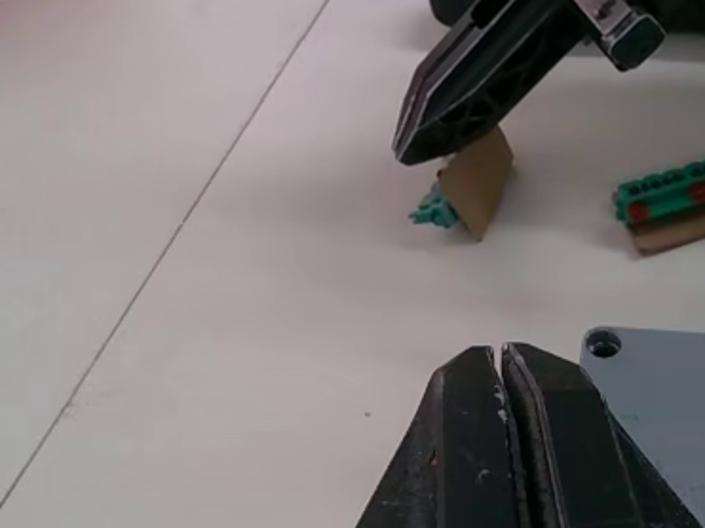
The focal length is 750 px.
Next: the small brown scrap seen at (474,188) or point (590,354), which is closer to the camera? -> Point (590,354)
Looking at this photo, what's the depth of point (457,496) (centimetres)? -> 6.4 centimetres
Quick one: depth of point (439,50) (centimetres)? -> 24.8 centimetres
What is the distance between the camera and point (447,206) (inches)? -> 10.0 inches
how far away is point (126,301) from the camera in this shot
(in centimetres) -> 29.9 centimetres
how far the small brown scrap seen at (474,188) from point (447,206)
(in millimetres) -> 13 millimetres
